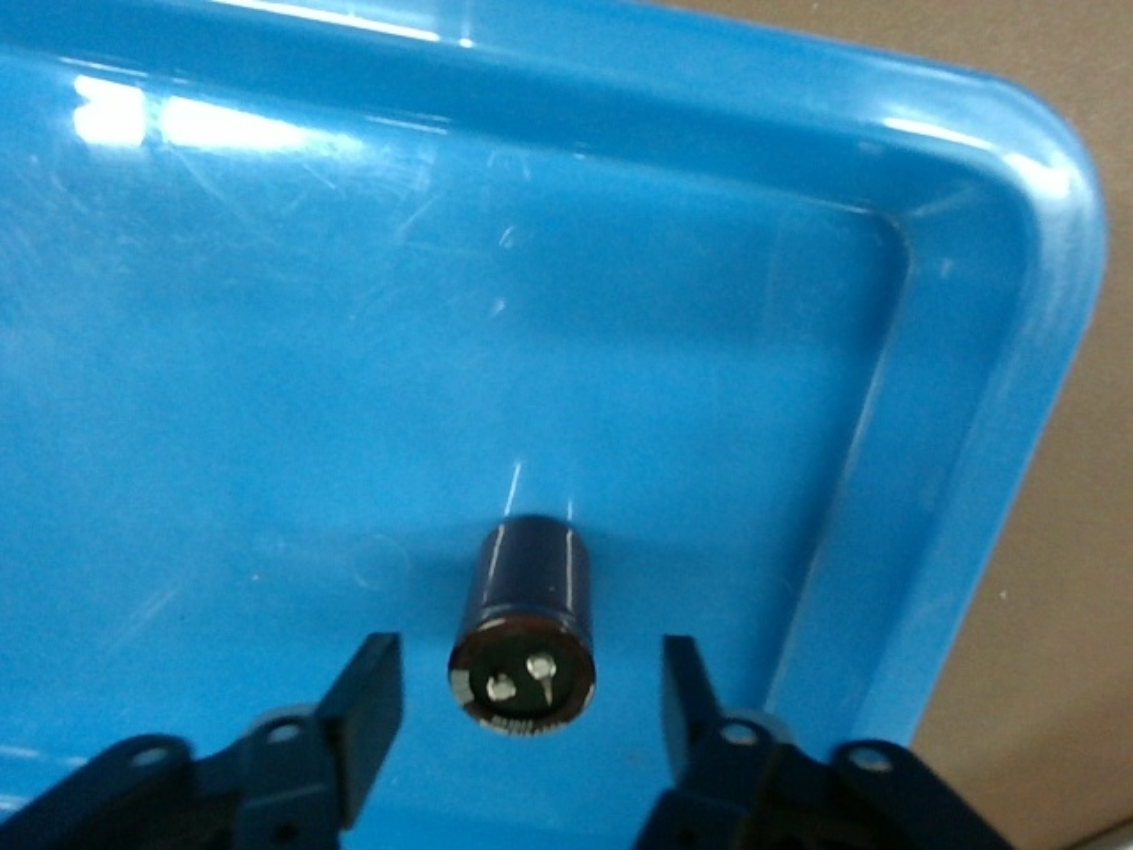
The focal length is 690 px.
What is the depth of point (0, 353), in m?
0.165
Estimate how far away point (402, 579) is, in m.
0.185
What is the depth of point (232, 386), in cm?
16.8
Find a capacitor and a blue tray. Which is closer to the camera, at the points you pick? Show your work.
Capacitor: at (521, 663), depth ≈ 13.6 cm
Blue tray: at (372, 278), depth ≈ 15.9 cm
Comparison: 13.6 < 15.9
Answer: capacitor
